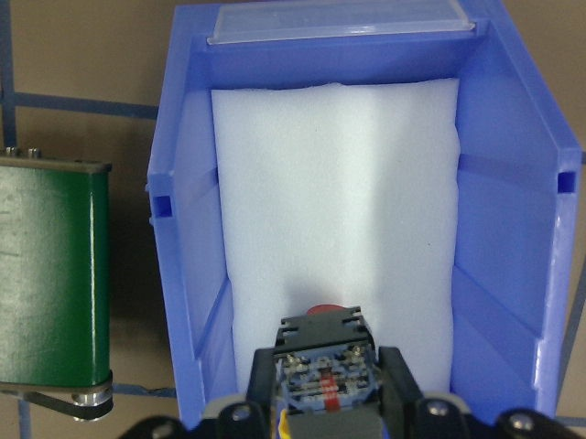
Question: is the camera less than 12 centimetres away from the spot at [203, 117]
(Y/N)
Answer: N

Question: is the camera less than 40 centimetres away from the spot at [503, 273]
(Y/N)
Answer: Y

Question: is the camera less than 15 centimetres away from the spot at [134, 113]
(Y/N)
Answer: N

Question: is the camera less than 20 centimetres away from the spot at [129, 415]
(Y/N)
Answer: N

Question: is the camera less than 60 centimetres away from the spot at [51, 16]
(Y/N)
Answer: Y

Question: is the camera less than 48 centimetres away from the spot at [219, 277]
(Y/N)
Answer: Y

